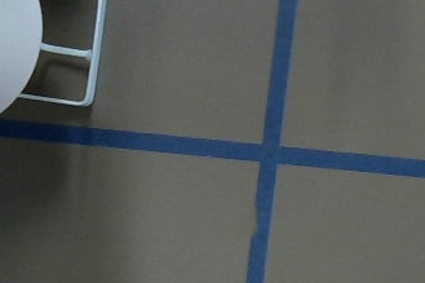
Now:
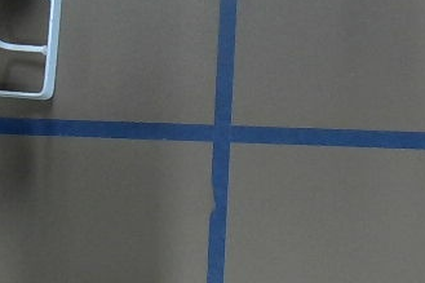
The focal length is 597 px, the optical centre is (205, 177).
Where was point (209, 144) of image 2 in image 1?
[256, 164]
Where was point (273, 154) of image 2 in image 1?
[321, 178]
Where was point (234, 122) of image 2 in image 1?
[283, 142]
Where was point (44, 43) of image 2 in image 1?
[89, 47]
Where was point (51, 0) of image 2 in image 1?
[98, 0]
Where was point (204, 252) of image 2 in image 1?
[243, 274]
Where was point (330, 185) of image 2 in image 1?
[376, 214]
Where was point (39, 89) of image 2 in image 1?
[80, 98]
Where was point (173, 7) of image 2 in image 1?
[227, 15]
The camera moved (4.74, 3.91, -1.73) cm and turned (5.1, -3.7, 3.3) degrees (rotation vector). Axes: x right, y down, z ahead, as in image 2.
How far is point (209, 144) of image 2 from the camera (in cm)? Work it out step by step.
Same point in image 1: (256, 164)
Lens distortion: small
With the camera's turn undone = (256, 164) rotated by (-5.1, 3.7, -3.3) degrees = (296, 213)
Shift in x = 296 - 209 = 87 px
Pixels from centre = 296 - 205 = 91 px
Depth = (focal length · move right - pixels from centre · move ahead) / shift = (597 · 4.74 - 91 · (-1.73)) / 87 = (2829.78 - (-157.43)) / 87 = 2987.21 / 87 = 34.3 cm
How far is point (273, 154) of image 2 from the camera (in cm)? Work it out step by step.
Same point in image 1: (321, 178)
Lens distortion: small
With the camera's turn undone = (321, 178) rotated by (-5.1, 3.7, -3.3) degrees = (363, 224)
Shift in x = 363 - 273 = 90 px
Pixels from centre = 363 - 205 = 158 px
Depth = (focal length · move right - pixels from centre · move ahead) / shift = (597 · 4.74 - 158 · (-1.73)) / 90 = (2829.78 - (-273.34)) / 90 = 3103.12 / 90 = 34.5 cm
